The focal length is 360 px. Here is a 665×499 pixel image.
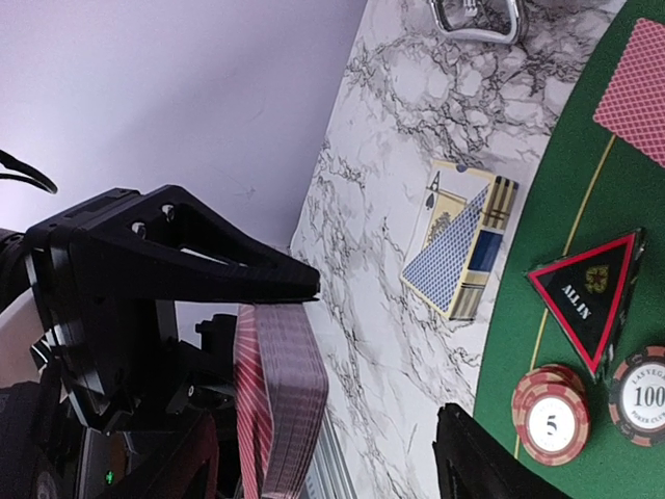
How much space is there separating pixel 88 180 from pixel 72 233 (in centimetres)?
54.5

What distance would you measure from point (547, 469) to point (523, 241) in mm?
123

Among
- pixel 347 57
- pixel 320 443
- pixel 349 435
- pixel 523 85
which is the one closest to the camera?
pixel 523 85

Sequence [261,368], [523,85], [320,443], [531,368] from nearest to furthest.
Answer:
[261,368] < [531,368] < [523,85] < [320,443]

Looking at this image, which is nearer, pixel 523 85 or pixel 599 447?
pixel 599 447

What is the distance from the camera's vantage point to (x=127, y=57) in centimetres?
42.4

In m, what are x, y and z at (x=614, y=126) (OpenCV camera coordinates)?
(0.137, -0.057, 0.124)

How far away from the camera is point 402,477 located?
0.789 ft

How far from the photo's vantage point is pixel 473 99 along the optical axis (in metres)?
0.227

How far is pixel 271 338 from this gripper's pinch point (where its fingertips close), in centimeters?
3.1

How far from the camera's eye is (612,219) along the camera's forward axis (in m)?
0.126

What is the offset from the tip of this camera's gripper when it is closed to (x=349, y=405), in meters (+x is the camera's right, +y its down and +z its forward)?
(0.025, 0.111, 0.249)

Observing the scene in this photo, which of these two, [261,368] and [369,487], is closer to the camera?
[261,368]

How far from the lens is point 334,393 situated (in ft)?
1.252

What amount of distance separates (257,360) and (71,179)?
60.0 centimetres

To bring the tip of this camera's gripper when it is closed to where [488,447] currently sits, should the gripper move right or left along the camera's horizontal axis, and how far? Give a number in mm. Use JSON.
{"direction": "right", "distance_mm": 36}

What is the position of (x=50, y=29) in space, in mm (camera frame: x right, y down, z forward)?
(-410, -326, 358)

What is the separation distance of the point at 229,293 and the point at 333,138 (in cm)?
41.9

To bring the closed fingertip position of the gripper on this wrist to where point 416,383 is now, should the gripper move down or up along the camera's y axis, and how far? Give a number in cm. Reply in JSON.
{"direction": "down", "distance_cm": 5.1}

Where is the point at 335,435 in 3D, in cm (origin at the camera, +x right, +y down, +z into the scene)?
(1.3, 21.0, 36.3)

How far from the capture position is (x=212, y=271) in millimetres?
105

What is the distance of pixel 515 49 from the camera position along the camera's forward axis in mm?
186

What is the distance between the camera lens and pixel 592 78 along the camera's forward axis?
134 mm

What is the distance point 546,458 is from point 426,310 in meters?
0.144

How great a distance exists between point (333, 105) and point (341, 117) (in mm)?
83

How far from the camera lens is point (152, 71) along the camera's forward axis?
17.57 inches

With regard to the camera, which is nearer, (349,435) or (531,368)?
(531,368)
